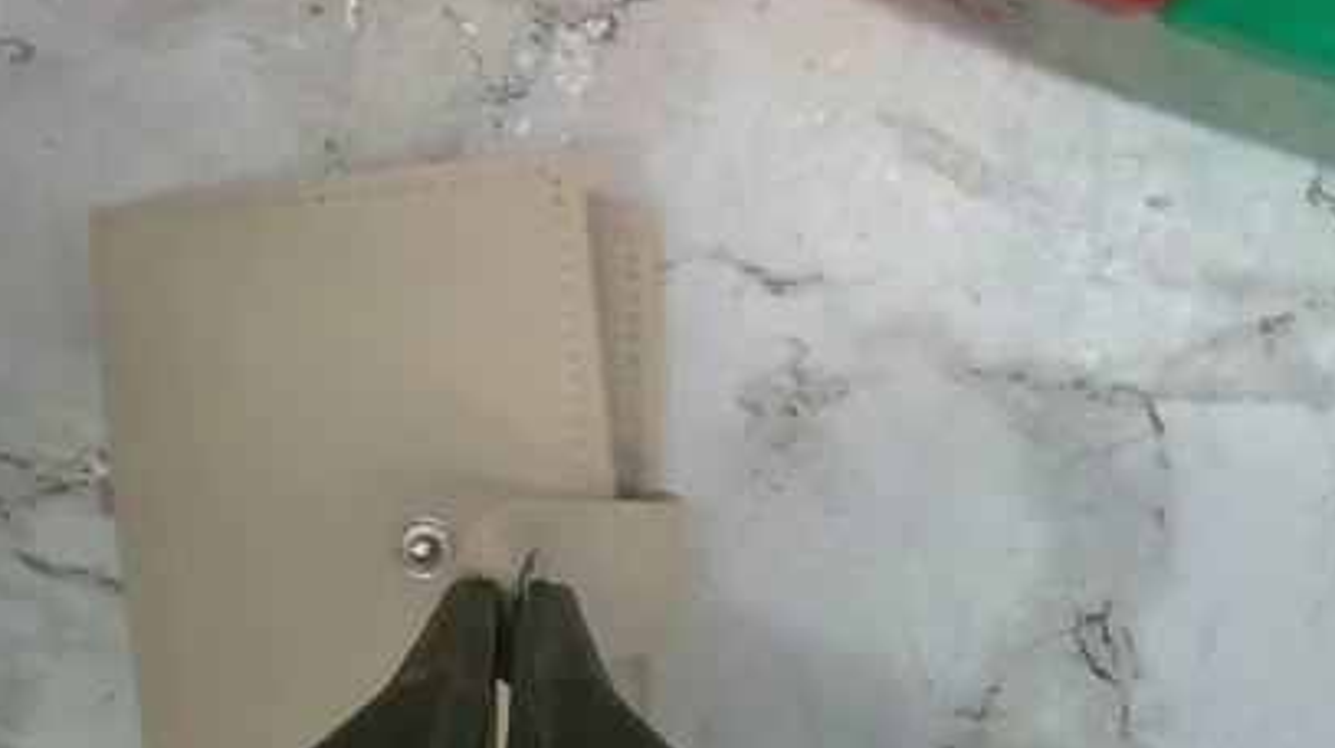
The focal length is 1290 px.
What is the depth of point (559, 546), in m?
0.183
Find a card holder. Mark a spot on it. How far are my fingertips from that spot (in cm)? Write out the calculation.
Where the fingertips would meet: at (517, 620), depth ≈ 14.9 cm
Card holder: at (382, 385), depth ≈ 18.2 cm
Ahead = object depth - fingertip depth = 18.2 - 14.9 = 3.3 cm
Right of the fingertips ≈ -2.0 cm
Down from the fingertips ≈ -2.9 cm
Straight-line distance = sqrt(ahead^2 + right^2 + down^2) = sqrt(3.3^2 + (-2.0)^2 + (-2.9)^2) = 4.8 cm
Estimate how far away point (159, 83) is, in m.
0.189
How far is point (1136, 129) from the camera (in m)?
0.184
